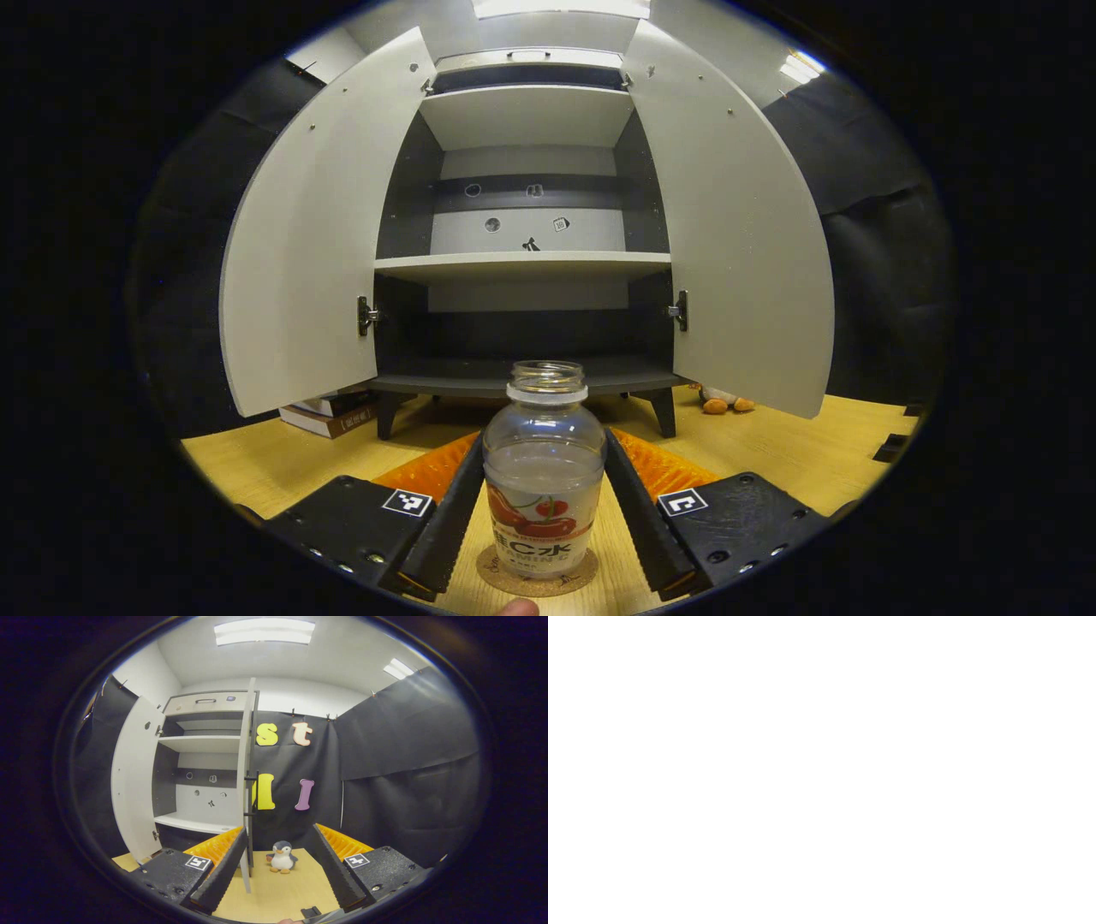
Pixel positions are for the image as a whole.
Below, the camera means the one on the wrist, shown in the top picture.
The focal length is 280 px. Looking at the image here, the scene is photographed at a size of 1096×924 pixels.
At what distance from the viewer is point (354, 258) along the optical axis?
28.1cm

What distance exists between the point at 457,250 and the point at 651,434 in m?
0.59

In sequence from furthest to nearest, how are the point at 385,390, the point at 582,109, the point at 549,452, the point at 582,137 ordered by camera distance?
1. the point at 582,137
2. the point at 582,109
3. the point at 385,390
4. the point at 549,452

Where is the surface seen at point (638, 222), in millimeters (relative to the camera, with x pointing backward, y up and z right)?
(-513, 211, 188)

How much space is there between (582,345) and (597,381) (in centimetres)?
24.9

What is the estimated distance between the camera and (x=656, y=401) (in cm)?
36.2

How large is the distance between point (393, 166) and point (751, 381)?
59.1 centimetres

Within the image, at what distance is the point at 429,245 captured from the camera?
59.1 centimetres

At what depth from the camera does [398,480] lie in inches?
3.04

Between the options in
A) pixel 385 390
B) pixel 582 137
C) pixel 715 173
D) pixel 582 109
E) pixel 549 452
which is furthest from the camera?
pixel 582 137

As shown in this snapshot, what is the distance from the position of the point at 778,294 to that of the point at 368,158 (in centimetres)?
51.2

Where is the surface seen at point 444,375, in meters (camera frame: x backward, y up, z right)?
(-0.384, -0.110, -0.156)

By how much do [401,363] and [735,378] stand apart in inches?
19.02

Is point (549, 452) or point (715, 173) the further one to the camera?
point (715, 173)

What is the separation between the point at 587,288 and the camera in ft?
1.95

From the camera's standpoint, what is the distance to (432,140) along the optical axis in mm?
500

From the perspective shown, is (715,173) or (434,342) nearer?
(715,173)

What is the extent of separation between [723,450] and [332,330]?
55.8cm

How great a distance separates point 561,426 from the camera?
106 mm

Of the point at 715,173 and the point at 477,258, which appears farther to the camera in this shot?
the point at 477,258

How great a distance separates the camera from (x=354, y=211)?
0.27 m

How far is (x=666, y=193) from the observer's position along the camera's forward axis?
14.18 inches

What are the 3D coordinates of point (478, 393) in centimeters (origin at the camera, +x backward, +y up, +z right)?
(-33.5, -12.1, -9.1)
